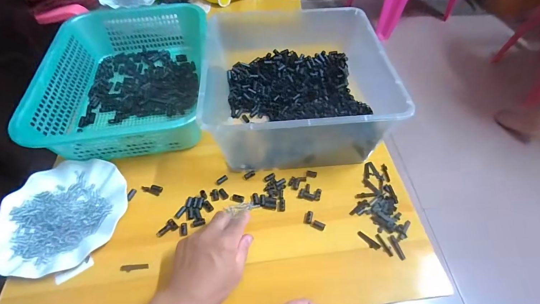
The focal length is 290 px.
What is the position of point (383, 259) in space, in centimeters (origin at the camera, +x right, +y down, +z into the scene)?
(16.2, 15.3, 40.6)

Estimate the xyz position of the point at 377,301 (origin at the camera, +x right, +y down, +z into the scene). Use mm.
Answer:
(142, 196, 376)

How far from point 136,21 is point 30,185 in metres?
0.420

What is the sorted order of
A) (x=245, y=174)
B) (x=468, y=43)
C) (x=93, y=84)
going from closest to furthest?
(x=245, y=174), (x=93, y=84), (x=468, y=43)

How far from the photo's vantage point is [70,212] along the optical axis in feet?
1.479

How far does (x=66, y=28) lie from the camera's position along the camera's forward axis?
60.8 cm

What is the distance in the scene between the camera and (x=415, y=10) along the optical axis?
1742mm

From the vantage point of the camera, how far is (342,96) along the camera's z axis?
1.829 ft

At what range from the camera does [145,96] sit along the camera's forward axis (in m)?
0.594

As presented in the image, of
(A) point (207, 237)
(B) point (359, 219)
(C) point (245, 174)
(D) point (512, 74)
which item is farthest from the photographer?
(D) point (512, 74)

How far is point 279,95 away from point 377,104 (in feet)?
0.645

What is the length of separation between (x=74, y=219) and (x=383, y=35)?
61.47 inches

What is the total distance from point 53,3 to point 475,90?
5.843 feet

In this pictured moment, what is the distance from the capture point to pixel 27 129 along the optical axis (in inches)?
17.97

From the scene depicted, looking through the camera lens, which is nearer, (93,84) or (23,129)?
(23,129)

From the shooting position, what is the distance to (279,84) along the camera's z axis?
58.8 cm

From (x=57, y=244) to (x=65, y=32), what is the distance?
44.2cm

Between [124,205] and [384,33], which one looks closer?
[124,205]

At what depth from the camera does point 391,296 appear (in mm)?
379

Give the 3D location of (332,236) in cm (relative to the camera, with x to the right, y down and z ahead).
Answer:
(9.4, 12.5, 42.7)

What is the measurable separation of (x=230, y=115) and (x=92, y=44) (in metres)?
0.376

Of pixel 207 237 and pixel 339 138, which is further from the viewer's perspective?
pixel 339 138

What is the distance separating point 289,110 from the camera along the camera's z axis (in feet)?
1.863
